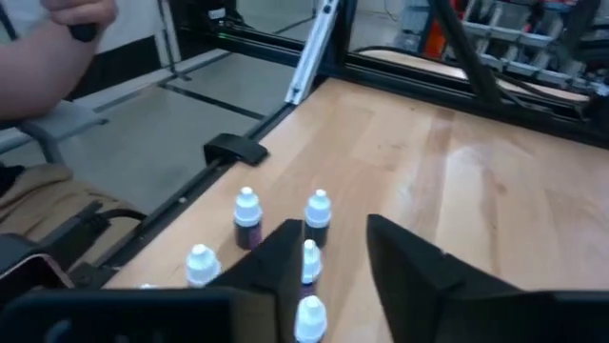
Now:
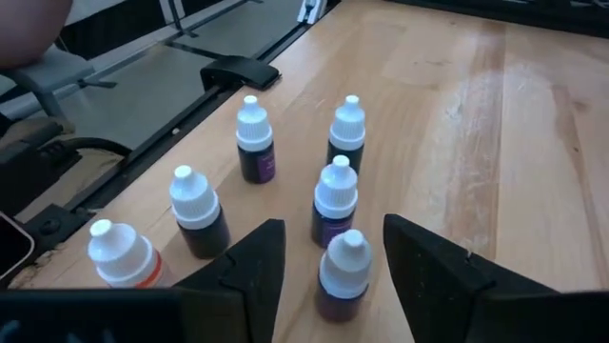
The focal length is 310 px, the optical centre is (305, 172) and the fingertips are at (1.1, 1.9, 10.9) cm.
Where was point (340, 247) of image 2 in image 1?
[304, 308]
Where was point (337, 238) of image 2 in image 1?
[303, 301]
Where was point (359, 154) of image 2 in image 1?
[326, 230]
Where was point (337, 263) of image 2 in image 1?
[303, 319]
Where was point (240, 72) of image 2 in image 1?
[235, 150]
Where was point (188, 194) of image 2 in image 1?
[200, 265]
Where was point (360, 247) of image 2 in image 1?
[318, 308]
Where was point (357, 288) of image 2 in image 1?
[316, 336]
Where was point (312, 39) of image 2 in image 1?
[296, 120]
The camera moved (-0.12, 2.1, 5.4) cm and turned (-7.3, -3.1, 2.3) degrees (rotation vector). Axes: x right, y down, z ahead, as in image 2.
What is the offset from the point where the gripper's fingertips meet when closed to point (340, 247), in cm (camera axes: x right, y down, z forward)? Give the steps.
Match in image 1: (304, 308)
Lens distortion: small
Without the rotation = (304, 308) rotated by (7.3, 3.1, -2.3) degrees = (325, 263)
Shift in y = 263 - 247 = 16 px
Pixels from centre = 263 - 172 = 91 px
Depth = (focal length * move down - pixels from centre * move ahead) / shift = (310 * 2.1 - 91 * 5.4) / 16 = (651 - 491.4) / 16 = 159.6 / 16 = 10.0 cm
Right of the camera = (x - centre x) * depth / focal length = (340 - 305) * 10.0 / 310 = 1.1 cm
Down from the camera = (y - centre y) * depth / focal length = (247 - 172) * 10.0 / 310 = 2.4 cm
From the fingertips = (right, down, depth) - fingertips = (1.1, 2.4, 10.0) - (1.1, 1.9, 10.9) = (0.0, 0.5, -0.9) cm
Would closing now pinch that exact spot? yes
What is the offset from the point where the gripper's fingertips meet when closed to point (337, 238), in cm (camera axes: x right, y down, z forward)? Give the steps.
Match in image 1: (303, 301)
Lens distortion: small
Without the rotation = (303, 301) rotated by (7.3, 3.1, -2.3) degrees = (324, 257)
Shift in y = 257 - 238 = 19 px
Pixels from centre = 257 - 172 = 85 px
Depth = (focal length * move down - pixels from centre * move ahead) / shift = (310 * 2.1 - 85 * 5.4) / 19 = (651 - 459) / 19 = 192 / 19 = 10.1 cm
Right of the camera = (x - centre x) * depth / focal length = (337 - 305) * 10.1 / 310 = 1.0 cm
Down from the camera = (y - centre y) * depth / focal length = (238 - 172) * 10.1 / 310 = 2.2 cm
From the fingertips = (right, down, depth) - fingertips = (1.0, 2.2, 10.1) - (1.1, 1.9, 10.9) = (-0.1, 0.3, -0.8) cm
Would closing now pinch that exact spot? yes
